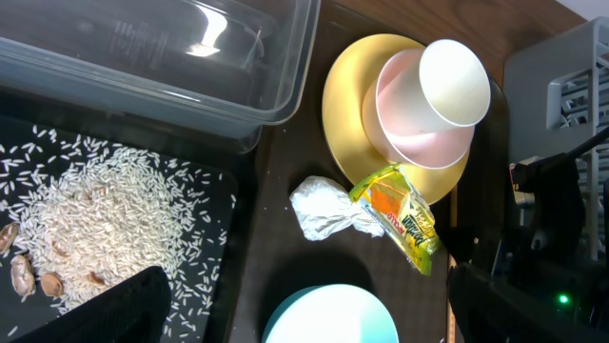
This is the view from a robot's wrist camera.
Operator: In a coordinate system for this image where y increases upward, would the white cup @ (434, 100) get a lower y value than the snack wrapper?
Robot: no
Operator: Which of the white cup or the snack wrapper sits with a smaller gap to the image's upper border?
Robot: the white cup
